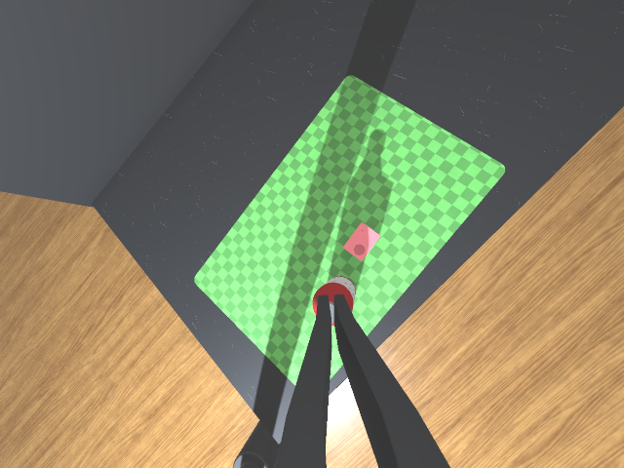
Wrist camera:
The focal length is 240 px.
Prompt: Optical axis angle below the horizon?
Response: Around 77°

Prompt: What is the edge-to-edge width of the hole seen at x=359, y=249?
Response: Around 2.1 cm

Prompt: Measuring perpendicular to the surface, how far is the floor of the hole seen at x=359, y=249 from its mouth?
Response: Around 1.2 cm

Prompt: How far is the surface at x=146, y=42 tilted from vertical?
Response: Around 0°

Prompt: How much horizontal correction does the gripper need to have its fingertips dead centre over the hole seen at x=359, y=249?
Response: Around 4.0 cm

